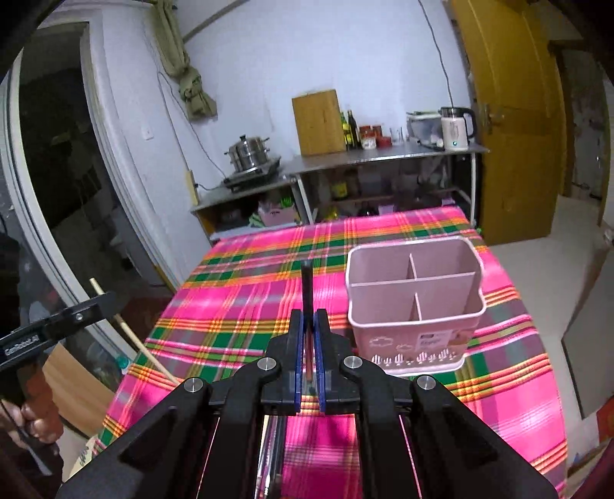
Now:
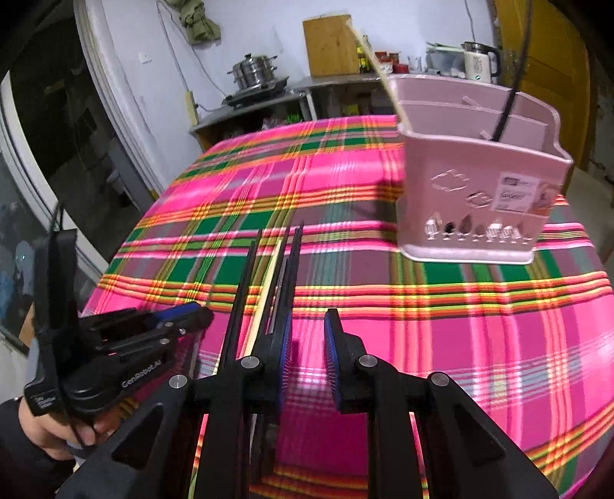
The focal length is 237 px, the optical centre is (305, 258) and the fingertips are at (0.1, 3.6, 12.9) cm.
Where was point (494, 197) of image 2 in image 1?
[416, 345]
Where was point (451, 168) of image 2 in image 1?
[381, 336]
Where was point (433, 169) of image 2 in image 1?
[369, 338]
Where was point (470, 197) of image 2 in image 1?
[398, 347]
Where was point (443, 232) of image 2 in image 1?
[384, 362]
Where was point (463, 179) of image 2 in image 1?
[391, 340]
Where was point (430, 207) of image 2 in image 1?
[371, 353]
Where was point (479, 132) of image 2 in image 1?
[413, 294]
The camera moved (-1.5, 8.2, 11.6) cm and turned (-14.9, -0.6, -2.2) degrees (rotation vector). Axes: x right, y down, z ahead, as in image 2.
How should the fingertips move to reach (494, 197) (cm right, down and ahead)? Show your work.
Match in image 1: (416, 345)
Lens distortion: too large to triangulate
Depth by eye ≈ 12.5 cm
Right of the camera ≈ 13.6 cm
Down from the camera ≈ -4.4 cm
From the fingertips = (right, down, depth) - fingertips = (13.6, -4.4, 12.5) - (0.1, 3.6, 12.9) = (13.5, -8.0, -0.4) cm
If I closed now, would that point be between the fingertips? no
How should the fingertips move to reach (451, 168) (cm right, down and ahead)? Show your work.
Match in image 1: (381, 336)
Lens distortion: too large to triangulate
Depth by eye ≈ 12.4 cm
Right of the camera ≈ 9.4 cm
Down from the camera ≈ -5.8 cm
From the fingertips = (right, down, depth) - fingertips = (9.4, -5.8, 12.4) - (0.1, 3.6, 12.9) = (9.3, -9.4, -0.5) cm
If I closed now, would that point be between the fingertips? no
